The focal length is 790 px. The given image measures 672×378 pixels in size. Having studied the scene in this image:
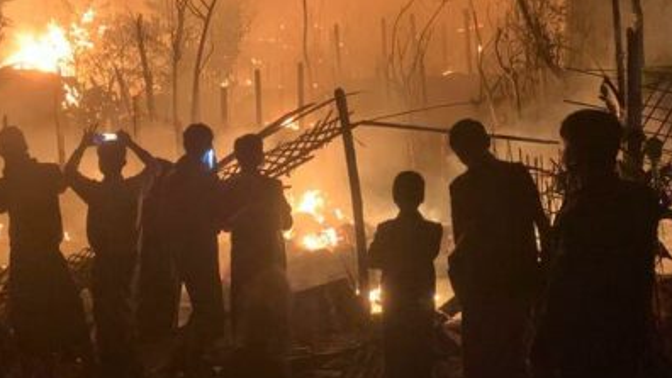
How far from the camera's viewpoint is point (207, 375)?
6920 millimetres

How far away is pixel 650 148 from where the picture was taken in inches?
293

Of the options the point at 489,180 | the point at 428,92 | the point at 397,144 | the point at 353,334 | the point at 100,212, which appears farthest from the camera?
the point at 428,92

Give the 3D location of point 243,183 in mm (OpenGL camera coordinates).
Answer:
(-758, 40, -6394)

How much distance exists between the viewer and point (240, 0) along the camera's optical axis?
219ft

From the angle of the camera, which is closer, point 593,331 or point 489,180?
point 593,331

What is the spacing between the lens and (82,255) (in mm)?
11275

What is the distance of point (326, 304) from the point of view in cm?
916

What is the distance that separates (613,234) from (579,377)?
694 mm

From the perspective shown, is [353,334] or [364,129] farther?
[364,129]

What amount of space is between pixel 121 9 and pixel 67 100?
2986 centimetres

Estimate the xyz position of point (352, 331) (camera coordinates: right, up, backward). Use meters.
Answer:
(0.16, -1.58, -8.78)

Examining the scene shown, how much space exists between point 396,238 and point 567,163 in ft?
6.06

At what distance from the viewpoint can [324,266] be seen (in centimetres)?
2195

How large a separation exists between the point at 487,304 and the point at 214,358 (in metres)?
3.17

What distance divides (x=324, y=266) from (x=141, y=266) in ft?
48.4

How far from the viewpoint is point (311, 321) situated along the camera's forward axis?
8.97 m

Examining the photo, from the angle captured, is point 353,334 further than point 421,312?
Yes

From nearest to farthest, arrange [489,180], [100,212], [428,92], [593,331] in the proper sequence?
[593,331], [489,180], [100,212], [428,92]

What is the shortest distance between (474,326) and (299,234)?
20.5 meters

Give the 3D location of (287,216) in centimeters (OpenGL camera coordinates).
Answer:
(-42, -23, -668)

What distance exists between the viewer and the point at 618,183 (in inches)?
152

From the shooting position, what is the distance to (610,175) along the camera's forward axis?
12.7 ft
